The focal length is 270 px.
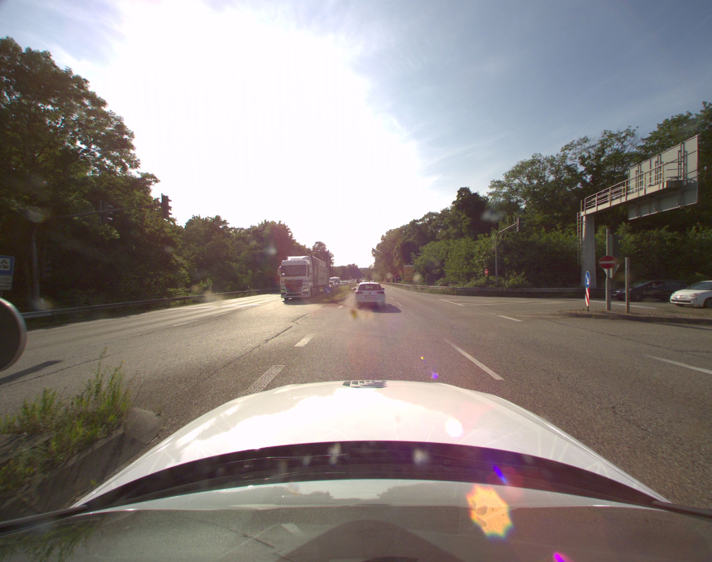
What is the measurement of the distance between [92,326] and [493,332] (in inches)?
633

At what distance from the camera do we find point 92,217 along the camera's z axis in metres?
15.8

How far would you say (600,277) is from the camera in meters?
25.0

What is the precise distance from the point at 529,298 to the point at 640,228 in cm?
2931

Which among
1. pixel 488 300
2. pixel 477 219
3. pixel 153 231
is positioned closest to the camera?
pixel 488 300

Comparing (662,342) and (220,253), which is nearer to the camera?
(662,342)

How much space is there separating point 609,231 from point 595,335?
114 feet

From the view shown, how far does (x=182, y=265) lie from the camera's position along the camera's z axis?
26.8m

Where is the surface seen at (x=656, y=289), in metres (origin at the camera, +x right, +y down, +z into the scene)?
(19.85, 0.68, 17.93)

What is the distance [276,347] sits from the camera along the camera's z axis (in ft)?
20.0

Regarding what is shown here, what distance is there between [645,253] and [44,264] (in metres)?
48.0

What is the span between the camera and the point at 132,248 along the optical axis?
22.2 m

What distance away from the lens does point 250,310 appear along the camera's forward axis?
15.2 metres

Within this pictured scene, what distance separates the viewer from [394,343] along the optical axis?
20.8 feet

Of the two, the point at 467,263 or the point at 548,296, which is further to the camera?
the point at 467,263

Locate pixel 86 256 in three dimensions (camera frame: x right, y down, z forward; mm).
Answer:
(-20400, -1674, 19814)

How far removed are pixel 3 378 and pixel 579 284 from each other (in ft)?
101

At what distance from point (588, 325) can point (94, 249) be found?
31098 mm

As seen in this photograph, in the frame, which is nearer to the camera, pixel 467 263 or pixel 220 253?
pixel 467 263

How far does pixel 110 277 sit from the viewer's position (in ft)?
77.6

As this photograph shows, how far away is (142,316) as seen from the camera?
50.0ft

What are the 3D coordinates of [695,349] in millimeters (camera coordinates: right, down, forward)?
(7532, 1549, 5998)

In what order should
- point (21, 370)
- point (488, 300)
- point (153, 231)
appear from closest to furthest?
point (21, 370) → point (488, 300) → point (153, 231)
